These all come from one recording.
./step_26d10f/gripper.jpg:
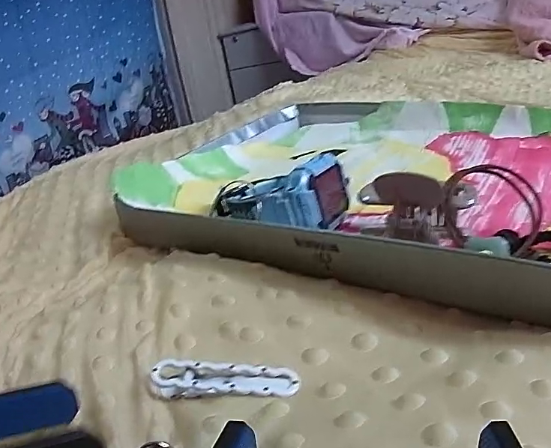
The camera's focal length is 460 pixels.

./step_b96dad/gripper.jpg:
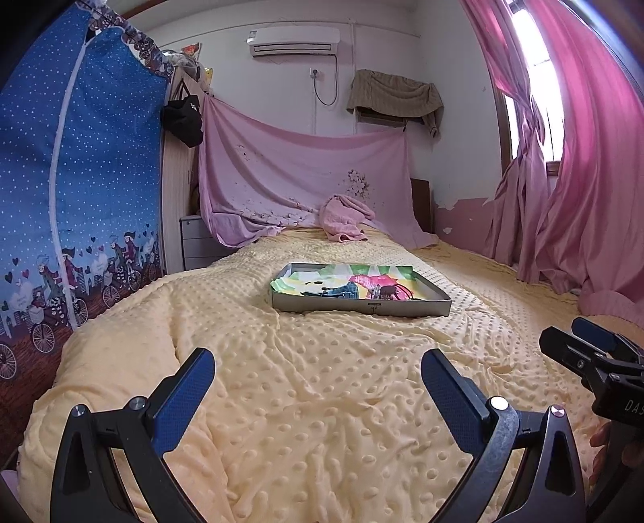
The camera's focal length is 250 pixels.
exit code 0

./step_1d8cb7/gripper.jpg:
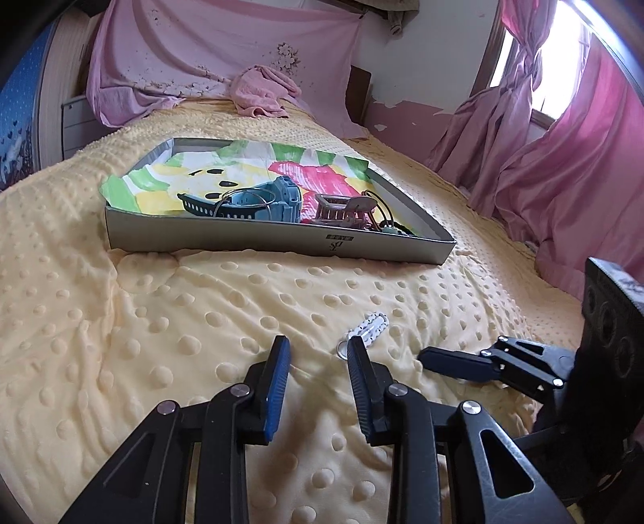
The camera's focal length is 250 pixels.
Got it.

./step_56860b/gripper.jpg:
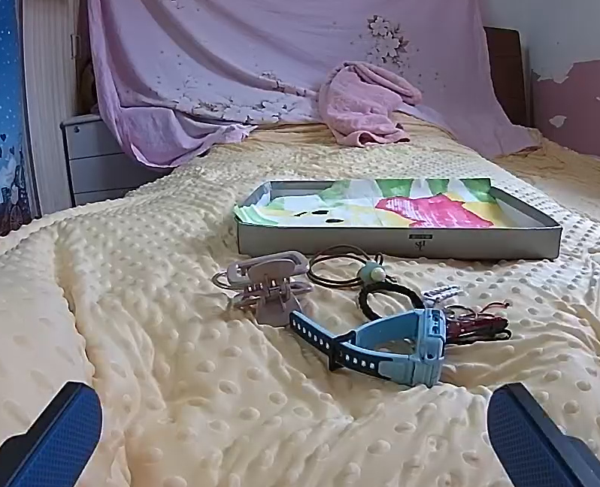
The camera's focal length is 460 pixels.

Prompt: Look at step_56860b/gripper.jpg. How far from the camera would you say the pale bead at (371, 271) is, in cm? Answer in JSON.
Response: {"answer_cm": 37.1}

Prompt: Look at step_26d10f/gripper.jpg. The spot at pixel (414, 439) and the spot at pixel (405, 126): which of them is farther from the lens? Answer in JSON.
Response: {"answer": "spot at pixel (405, 126)"}

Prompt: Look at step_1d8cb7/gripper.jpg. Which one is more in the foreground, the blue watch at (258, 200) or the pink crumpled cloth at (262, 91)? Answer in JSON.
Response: {"answer": "blue watch"}

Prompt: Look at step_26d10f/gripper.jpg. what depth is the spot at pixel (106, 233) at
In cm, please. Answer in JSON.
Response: {"answer_cm": 34.0}

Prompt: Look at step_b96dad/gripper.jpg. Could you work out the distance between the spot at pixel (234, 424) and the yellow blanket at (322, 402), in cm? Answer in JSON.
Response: {"answer_cm": 9.1}

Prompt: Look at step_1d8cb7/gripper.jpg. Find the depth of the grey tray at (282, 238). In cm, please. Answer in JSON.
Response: {"answer_cm": 17.7}

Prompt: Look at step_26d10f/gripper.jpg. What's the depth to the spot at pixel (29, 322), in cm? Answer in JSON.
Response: {"answer_cm": 24.6}

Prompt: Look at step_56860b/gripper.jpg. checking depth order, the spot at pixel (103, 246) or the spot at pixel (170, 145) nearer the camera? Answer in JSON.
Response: {"answer": "spot at pixel (103, 246)"}

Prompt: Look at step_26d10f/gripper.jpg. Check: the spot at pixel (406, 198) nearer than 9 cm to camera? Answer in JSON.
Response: {"answer": false}

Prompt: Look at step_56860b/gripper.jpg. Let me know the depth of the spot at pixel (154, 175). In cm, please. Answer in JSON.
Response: {"answer_cm": 155.3}

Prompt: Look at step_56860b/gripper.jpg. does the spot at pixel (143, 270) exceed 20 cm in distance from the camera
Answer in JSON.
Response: {"answer": true}

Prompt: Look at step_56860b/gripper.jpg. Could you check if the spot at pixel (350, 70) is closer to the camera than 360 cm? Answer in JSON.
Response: {"answer": true}

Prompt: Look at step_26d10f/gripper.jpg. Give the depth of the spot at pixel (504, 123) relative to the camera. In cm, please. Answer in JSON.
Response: {"answer_cm": 36.0}

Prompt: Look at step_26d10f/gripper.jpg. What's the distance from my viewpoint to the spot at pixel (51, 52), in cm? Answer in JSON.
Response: {"answer_cm": 95.9}

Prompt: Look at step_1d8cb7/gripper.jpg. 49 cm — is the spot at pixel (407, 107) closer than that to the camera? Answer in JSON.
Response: {"answer": false}

